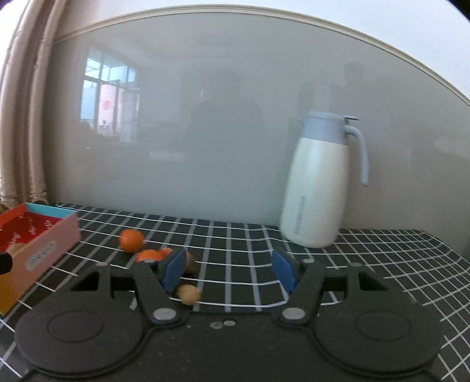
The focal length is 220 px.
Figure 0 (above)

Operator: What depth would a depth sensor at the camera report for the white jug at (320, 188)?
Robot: 37.3 cm
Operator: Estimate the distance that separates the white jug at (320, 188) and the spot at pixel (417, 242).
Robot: 38.4 cm
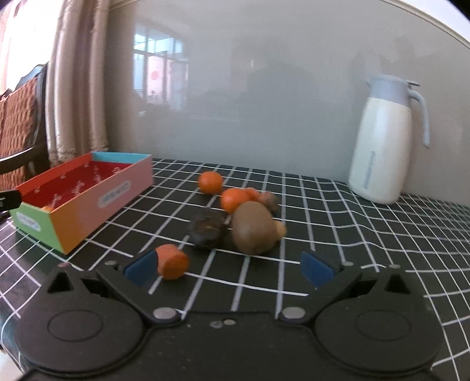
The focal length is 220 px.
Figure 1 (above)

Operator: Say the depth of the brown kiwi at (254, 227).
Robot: 21.8 cm
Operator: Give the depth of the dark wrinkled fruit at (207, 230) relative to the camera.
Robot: 23.6 cm
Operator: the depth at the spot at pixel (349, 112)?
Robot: 42.4 cm
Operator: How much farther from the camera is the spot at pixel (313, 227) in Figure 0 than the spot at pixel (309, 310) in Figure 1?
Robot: 33.4 cm
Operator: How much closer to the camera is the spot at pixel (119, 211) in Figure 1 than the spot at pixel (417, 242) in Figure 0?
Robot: 13.6 cm
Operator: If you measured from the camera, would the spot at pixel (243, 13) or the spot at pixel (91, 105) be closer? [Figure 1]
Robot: The spot at pixel (243, 13)
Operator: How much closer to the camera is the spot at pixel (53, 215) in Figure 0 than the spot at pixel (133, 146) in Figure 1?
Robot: 27.5 cm
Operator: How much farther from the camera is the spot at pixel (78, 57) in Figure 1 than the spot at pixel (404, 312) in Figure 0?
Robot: 37.6 cm
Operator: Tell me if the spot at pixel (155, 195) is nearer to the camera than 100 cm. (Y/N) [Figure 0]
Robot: Y
